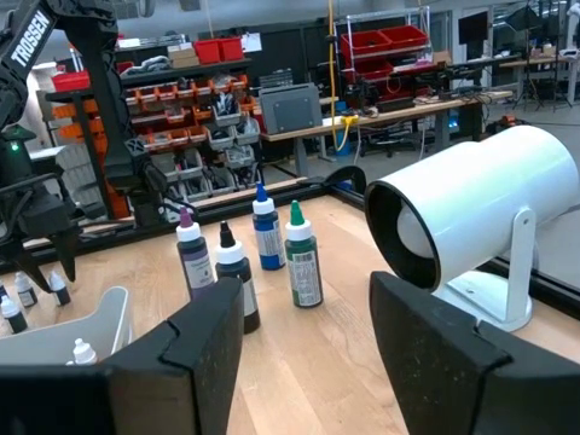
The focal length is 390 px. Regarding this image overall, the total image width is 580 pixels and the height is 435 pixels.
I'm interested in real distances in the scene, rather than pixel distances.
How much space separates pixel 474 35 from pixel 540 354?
4.464m

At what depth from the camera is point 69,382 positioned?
0.033 metres

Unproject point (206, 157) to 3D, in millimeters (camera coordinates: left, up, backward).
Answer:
(544, 385, -2493)

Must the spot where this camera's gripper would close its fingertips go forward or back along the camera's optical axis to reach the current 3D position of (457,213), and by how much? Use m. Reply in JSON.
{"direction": "forward", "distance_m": 0.193}

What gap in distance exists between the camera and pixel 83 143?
2511 mm

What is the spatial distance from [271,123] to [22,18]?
191.3 cm

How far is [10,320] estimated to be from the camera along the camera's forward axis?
462 mm

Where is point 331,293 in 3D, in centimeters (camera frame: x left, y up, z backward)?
(-4.8, -8.8, -46.0)

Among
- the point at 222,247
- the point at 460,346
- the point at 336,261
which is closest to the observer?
the point at 460,346

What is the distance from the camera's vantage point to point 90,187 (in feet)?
8.860

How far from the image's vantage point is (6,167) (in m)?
0.446

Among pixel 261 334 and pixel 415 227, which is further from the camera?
pixel 261 334

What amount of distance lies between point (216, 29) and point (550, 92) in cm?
369.9

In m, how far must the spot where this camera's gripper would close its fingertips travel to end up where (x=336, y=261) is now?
0.432

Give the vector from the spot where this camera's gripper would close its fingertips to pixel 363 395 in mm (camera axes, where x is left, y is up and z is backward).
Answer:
(-52, -121, -200)

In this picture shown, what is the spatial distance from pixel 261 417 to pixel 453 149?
27.5cm

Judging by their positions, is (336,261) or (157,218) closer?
(336,261)

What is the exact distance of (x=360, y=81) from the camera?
10.212ft

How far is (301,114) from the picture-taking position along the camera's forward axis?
2.391 meters

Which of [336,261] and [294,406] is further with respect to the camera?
[336,261]

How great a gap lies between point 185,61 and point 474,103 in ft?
7.545

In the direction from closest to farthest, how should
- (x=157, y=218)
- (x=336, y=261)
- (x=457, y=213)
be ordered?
(x=457, y=213)
(x=336, y=261)
(x=157, y=218)

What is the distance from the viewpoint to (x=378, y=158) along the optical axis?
144.49 inches

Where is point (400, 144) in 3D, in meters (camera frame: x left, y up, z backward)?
(-1.042, 0.696, -3.775)

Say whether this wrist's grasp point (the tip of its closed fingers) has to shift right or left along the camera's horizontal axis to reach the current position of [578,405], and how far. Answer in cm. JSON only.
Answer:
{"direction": "right", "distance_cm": 2.7}

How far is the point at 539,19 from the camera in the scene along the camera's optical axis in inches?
163.34

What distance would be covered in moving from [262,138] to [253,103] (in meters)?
0.220
